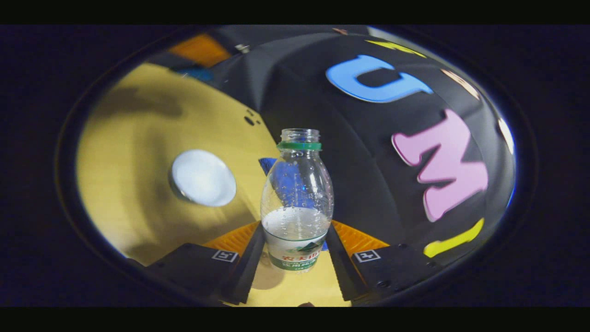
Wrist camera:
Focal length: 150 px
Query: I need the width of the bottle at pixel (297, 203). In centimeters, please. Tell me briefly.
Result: The physical width of the bottle at pixel (297, 203) comes out to 5.8 cm.
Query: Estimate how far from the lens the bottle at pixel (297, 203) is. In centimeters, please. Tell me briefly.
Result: In this image, the depth of the bottle at pixel (297, 203) is roughly 11.0 cm.
